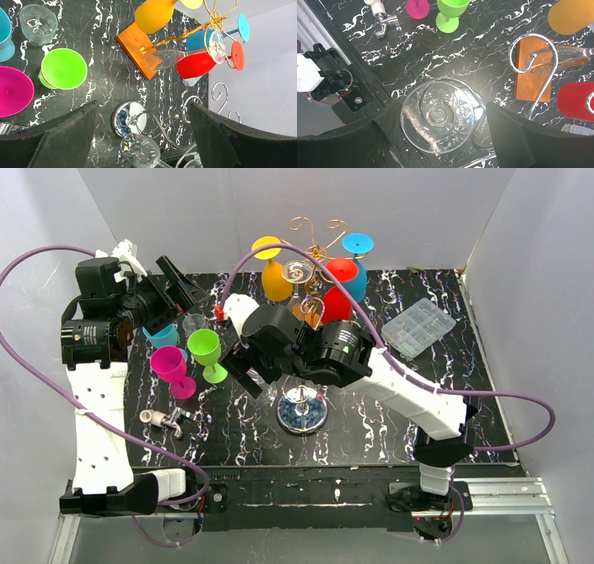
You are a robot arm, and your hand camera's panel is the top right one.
1. How far back from the lens is the spot at x=399, y=20?
about 0.478 m
2. What's the z-distance of the spot at x=500, y=87 from the camera?
about 0.503 m
3. Of the spot at x=317, y=131 and the spot at x=559, y=76, which one is farther from the camera?
the spot at x=559, y=76
